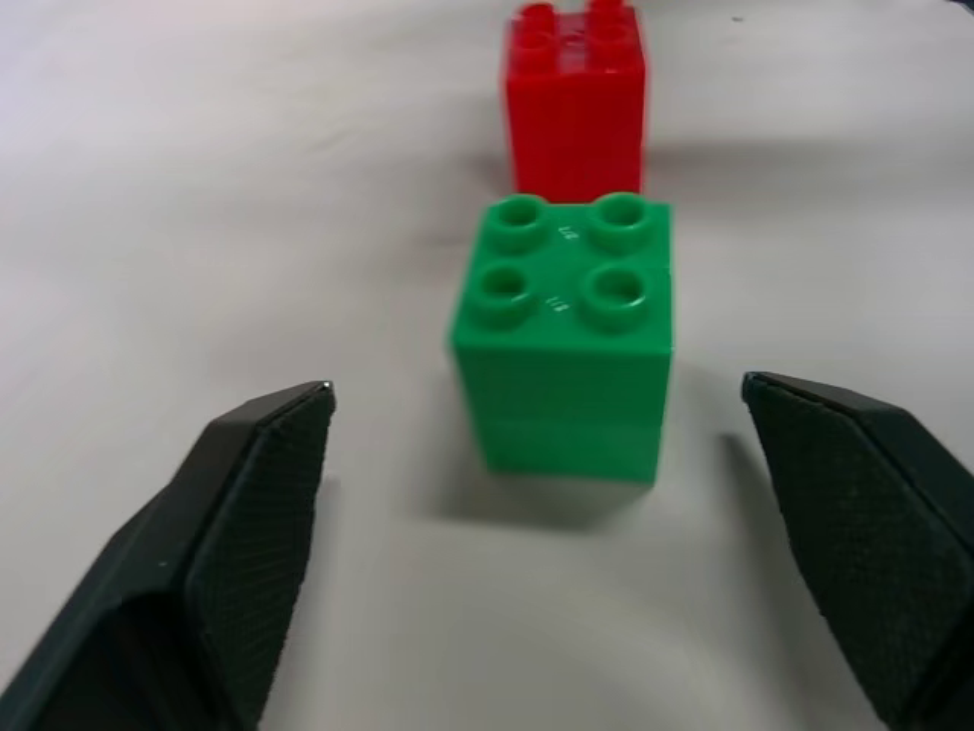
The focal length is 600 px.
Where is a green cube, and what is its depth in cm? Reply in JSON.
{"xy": [563, 320], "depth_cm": 8.6}
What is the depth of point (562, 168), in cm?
14.2
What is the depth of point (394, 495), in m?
0.11
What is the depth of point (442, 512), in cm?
10.4
